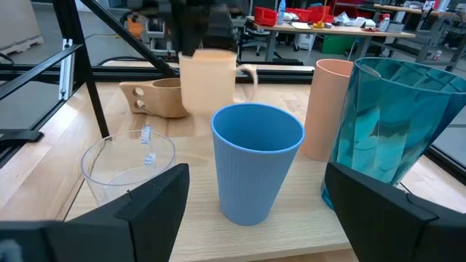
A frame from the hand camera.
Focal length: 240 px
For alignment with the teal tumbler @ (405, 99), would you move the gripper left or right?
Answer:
Right.
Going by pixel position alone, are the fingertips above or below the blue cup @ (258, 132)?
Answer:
Below.
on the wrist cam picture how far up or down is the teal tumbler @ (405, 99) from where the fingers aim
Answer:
1.8 centimetres up.
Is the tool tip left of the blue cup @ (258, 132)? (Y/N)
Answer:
Y.
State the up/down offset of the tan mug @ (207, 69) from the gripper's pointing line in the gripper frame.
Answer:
2.1 centimetres up.
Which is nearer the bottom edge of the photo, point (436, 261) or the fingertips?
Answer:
Point (436, 261).
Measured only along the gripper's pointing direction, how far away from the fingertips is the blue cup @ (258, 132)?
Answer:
13.8 centimetres.
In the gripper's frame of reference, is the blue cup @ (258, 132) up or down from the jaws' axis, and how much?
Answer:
3.2 centimetres down.
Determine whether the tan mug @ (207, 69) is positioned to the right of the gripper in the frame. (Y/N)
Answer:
N.
